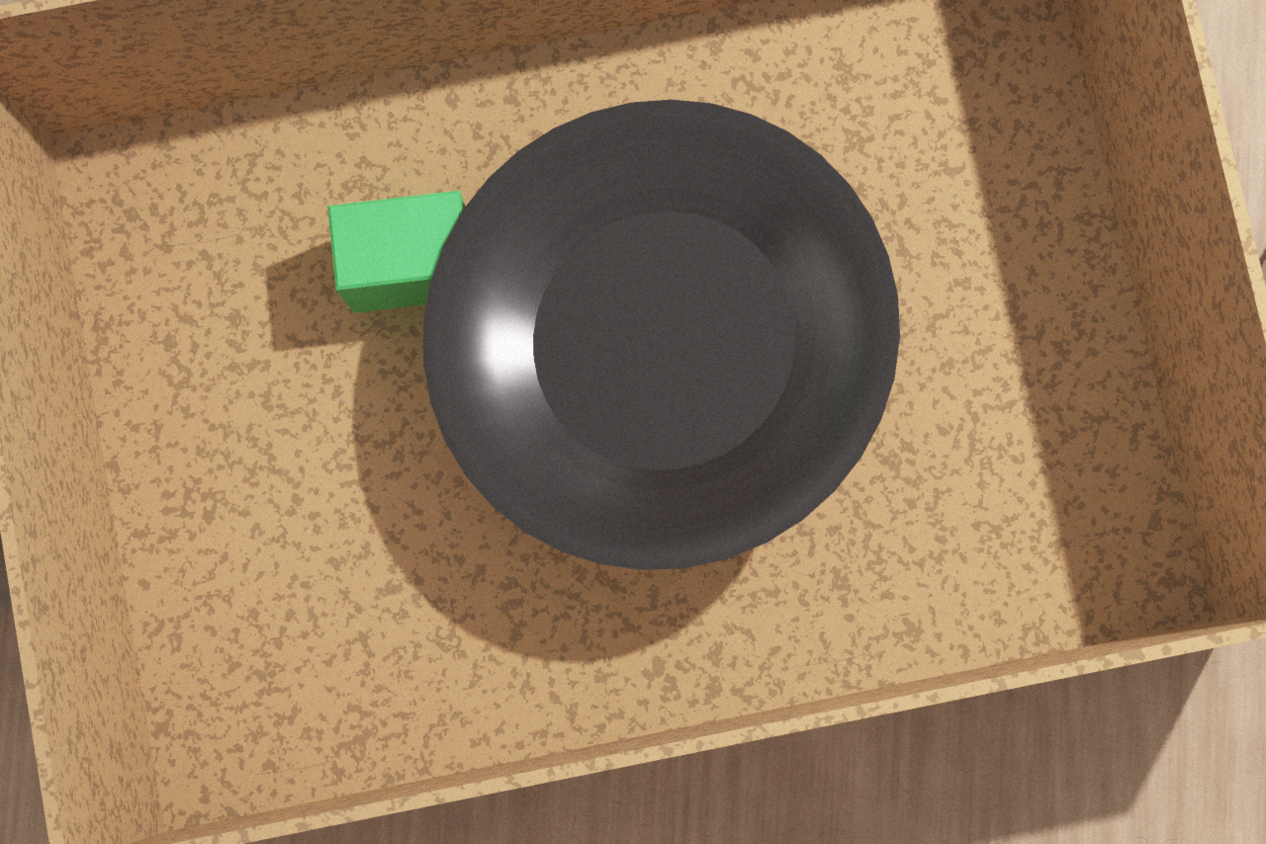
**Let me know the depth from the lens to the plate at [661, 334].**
64.8 centimeters

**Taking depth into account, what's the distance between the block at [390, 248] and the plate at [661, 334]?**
9.6 centimeters

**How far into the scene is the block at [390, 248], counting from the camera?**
65.2 centimeters

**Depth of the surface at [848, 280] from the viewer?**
63.2 centimeters

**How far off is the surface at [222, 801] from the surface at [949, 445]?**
28.3 centimeters

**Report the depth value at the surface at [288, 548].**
68.3 centimeters

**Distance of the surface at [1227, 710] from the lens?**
67.8 centimeters

